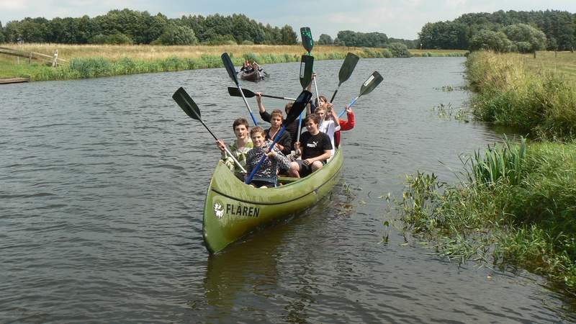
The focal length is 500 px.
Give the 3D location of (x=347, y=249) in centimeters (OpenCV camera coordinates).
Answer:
(80, 118, 681)

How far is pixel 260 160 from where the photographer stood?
24.0ft

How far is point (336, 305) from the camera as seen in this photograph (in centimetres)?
533

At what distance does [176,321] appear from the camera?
4.95m

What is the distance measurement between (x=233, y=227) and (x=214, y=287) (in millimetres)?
1146

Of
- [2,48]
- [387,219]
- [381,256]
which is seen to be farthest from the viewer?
[2,48]

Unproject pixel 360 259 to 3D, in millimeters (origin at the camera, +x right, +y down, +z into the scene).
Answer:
(927, 1250, 6469)

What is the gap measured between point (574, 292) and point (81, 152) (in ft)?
36.5

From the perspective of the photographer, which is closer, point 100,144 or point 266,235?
point 266,235

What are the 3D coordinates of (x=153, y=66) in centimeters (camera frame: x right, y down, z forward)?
(-1030, -728, 3850)

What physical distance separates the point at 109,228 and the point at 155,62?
114 ft

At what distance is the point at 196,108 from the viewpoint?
325 inches

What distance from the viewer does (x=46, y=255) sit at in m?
6.54

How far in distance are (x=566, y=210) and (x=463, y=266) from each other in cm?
138

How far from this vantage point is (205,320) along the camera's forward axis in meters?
4.99

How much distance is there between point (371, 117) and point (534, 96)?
21.2 feet

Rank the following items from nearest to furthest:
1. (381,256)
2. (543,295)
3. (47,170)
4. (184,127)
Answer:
(543,295) < (381,256) < (47,170) < (184,127)

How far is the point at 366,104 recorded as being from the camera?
22.8 metres

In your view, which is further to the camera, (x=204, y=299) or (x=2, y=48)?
(x=2, y=48)

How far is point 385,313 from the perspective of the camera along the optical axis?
5.13 m

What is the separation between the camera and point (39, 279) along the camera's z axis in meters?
5.86

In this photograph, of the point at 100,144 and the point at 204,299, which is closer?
the point at 204,299

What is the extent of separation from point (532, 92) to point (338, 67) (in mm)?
37877
